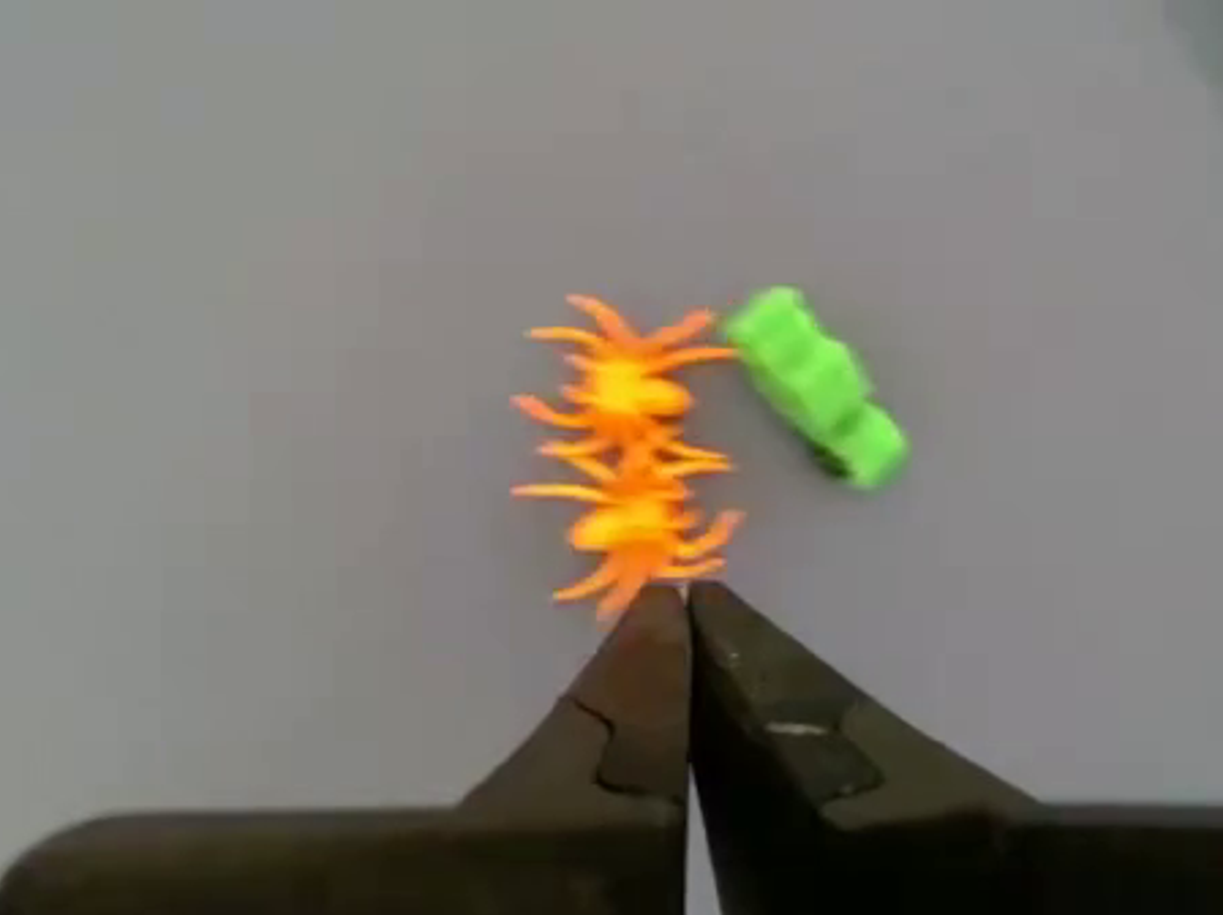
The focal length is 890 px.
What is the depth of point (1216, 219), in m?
0.150
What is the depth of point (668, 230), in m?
0.148
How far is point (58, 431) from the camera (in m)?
0.147
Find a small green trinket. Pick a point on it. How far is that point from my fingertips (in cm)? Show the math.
Where the fingertips would meet: at (678, 634), depth ≈ 10.9 cm
Small green trinket: at (815, 388), depth ≈ 13.5 cm
Forward = object depth − fingertip depth = 13.5 − 10.9 = 2.6 cm
Right of the fingertips ≈ 2.4 cm
Down from the fingertips ≈ -3.3 cm
Total distance = √(forward² + right² + down²) = √(2.6² + 2.4² + (-3.3)²) = 4.8 cm
